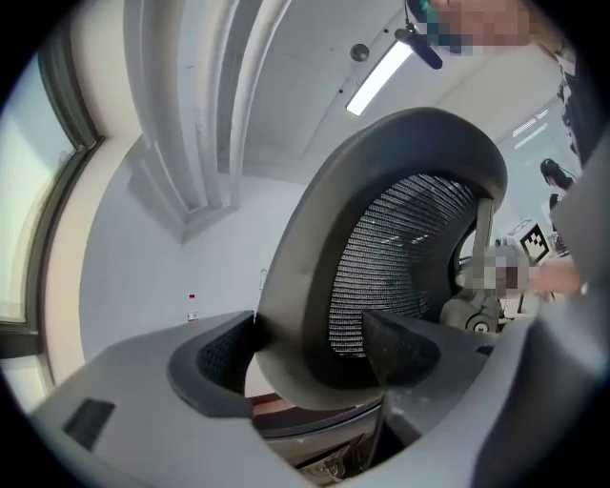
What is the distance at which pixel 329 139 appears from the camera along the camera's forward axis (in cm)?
216.5

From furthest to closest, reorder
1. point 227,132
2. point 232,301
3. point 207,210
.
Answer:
1. point 227,132
2. point 207,210
3. point 232,301

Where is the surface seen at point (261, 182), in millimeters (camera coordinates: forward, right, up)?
(1660, -562, 741)

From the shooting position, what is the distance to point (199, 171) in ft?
2.864

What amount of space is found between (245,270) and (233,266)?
0.119 m

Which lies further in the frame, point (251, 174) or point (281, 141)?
point (281, 141)

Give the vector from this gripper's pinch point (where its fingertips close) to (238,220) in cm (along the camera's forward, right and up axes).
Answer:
(127.9, -71.0, 27.6)

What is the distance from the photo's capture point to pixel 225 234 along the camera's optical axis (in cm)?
128.8

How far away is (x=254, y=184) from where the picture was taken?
1.609m

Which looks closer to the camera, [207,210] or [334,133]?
[207,210]

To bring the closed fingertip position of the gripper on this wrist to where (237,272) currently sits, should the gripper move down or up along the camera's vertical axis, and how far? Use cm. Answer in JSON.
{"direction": "down", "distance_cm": 21.9}

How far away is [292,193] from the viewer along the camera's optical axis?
1.782 metres

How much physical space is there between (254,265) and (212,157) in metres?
0.959

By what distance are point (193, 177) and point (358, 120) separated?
2435 millimetres

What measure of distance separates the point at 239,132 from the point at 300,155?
1778 mm

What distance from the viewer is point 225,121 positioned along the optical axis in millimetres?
1383

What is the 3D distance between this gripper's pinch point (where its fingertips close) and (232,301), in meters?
1.289

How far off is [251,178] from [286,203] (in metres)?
0.543

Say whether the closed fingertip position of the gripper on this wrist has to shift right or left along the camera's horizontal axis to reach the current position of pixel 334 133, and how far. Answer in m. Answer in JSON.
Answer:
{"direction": "right", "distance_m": 0.443}

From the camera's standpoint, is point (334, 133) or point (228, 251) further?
point (334, 133)

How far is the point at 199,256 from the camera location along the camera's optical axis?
1122 millimetres

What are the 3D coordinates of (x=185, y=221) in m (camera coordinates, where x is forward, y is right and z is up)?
(1.148, -1.183, 0.201)

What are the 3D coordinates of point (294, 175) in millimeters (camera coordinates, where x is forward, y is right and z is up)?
(2111, -188, 1033)

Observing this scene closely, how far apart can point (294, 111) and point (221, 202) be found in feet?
5.040

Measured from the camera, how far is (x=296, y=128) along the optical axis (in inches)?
70.46

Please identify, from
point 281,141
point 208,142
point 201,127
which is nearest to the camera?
point 201,127

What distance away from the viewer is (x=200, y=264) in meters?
1.105
